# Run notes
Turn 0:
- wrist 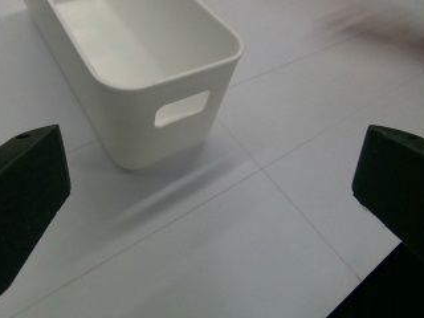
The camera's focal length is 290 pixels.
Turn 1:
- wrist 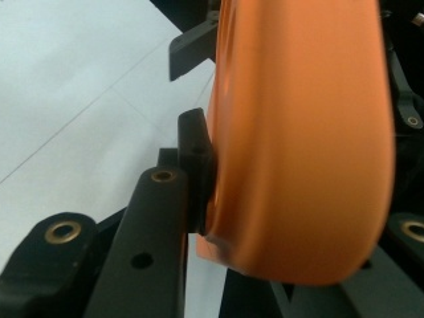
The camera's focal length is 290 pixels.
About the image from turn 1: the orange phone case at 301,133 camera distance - 0.048 metres
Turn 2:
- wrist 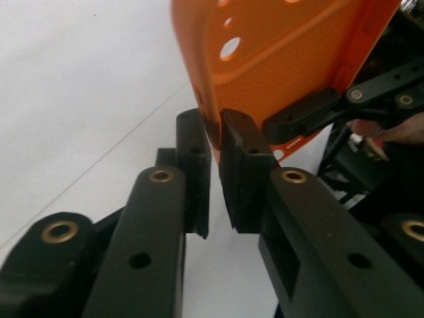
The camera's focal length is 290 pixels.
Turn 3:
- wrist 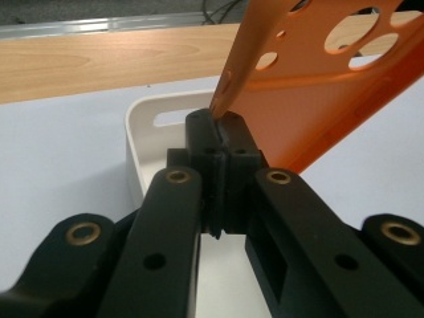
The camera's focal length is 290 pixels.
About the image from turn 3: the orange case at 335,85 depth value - 0.140 metres
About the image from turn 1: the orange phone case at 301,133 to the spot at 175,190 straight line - 0.037 metres
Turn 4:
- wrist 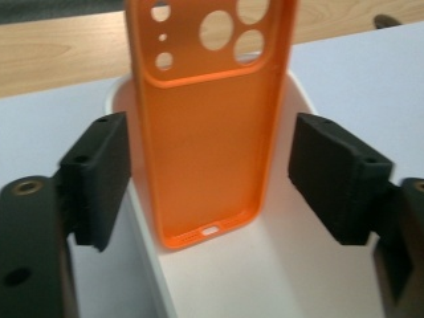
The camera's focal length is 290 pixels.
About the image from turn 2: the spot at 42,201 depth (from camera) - 0.197 metres
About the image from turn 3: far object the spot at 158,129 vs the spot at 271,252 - The spot at 158,129
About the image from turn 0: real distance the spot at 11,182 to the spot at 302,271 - 0.195 metres
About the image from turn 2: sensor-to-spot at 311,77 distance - 0.145 metres
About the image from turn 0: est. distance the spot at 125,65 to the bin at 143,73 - 0.022 metres
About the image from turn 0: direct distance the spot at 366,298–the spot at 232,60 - 0.184 metres
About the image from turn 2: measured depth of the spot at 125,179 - 0.239 metres
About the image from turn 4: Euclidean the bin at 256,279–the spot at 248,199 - 0.053 metres
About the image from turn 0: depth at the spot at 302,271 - 0.206 metres
